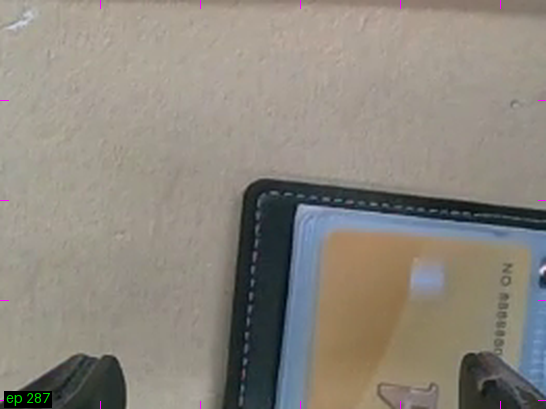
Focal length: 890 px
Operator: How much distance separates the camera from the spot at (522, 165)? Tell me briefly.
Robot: 0.221 m, roughly.
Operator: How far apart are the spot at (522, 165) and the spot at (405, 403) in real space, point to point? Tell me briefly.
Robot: Close to 0.066 m.
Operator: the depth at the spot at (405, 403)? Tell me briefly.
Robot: 0.208 m from the camera.
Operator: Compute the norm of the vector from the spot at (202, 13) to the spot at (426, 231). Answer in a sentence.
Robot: It comes to 0.071 m.
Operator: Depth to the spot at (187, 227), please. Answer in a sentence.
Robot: It's about 0.199 m away.
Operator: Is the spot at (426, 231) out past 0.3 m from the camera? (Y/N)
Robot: N
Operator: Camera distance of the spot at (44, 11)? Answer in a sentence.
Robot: The spot at (44, 11) sits about 0.190 m away.
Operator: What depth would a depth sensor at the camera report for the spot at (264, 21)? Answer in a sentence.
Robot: It's about 0.202 m away.
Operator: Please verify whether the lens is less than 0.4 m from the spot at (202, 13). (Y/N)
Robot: Y
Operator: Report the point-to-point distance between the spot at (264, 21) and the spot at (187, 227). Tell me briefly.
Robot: About 0.049 m apart.
